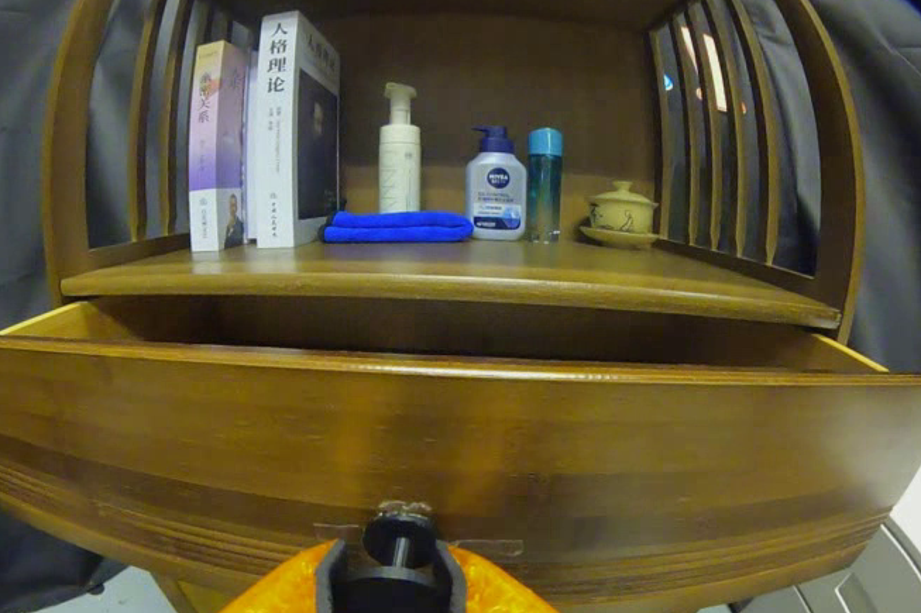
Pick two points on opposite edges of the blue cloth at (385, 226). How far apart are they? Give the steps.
Actual size ≈ 13.1 cm
Opposite edges: (326, 226), (471, 226)
Apparent size = 471 - 326 = 145 px
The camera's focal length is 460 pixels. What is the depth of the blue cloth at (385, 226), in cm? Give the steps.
Depth = focal length × actual size / apparent size = 460 × 13.1 / 145 = 41.6 cm
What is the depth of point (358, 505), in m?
0.162
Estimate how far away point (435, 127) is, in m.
0.484
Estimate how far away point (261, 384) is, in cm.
15.0
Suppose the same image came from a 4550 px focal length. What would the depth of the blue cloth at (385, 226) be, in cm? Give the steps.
Depth = focal length × actual size / apparent size = 4550 × 13.1 / 145 = 411.1 cm
